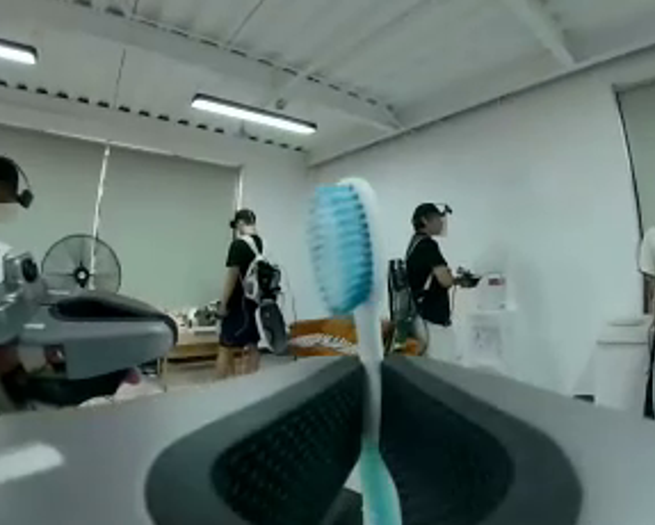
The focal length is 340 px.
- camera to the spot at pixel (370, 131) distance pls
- ~3.76 m
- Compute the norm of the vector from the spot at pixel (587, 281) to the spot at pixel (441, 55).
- ~2.05 m
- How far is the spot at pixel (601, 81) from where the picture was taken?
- ~1.85 m
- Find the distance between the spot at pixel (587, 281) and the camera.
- ~2.11 m
